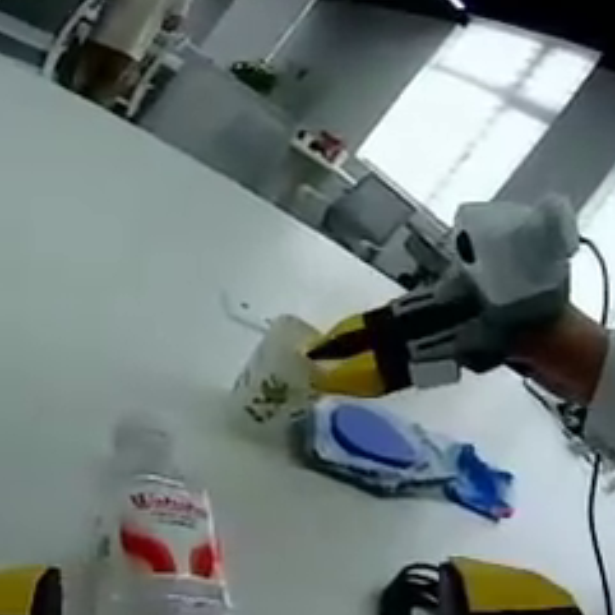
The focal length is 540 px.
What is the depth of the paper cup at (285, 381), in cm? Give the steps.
Physical size ≈ 5.5 cm
Edges: (248, 361), (312, 397)
Size in pixels = sqrt((312 - 248)^2 + (397 - 361)^2) = 73 px
Depth = focal length * physical size / size in pixels = 540 * 5.5 / 73 = 40.7 cm
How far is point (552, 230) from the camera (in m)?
0.278
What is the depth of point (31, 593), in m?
0.089
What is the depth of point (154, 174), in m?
0.803
